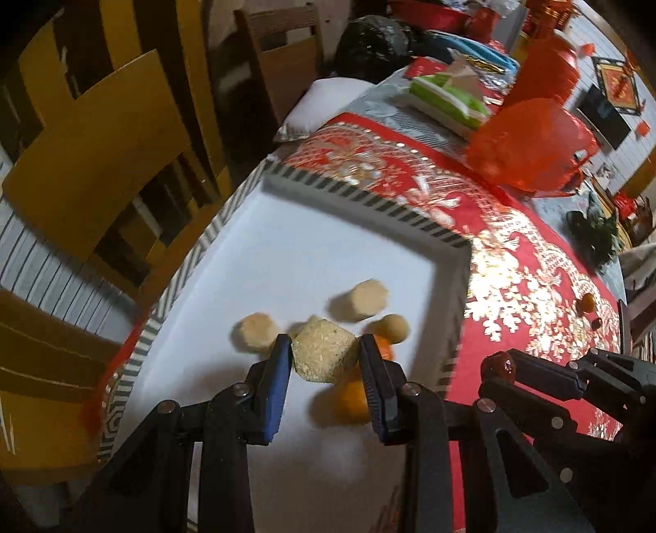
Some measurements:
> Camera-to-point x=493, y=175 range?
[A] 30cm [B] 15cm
A
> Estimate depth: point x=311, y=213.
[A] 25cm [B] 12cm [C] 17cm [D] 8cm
A
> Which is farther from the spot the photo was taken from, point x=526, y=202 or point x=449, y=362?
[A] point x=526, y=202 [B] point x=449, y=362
A
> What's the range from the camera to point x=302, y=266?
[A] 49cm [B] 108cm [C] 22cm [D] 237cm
C
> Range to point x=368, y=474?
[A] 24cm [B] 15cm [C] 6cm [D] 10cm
B
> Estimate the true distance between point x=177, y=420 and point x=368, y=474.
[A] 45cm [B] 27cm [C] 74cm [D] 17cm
D
